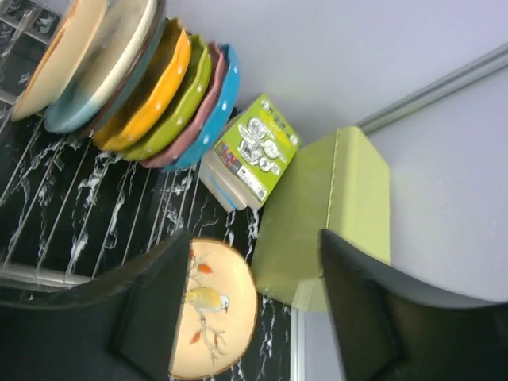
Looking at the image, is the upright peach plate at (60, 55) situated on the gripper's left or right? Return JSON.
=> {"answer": "left"}
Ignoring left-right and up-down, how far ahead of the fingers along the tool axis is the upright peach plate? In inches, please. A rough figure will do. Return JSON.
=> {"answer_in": 8}
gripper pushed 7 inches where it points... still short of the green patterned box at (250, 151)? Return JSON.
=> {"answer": true}
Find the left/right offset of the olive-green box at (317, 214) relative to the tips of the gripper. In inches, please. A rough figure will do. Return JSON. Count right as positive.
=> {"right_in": 4}
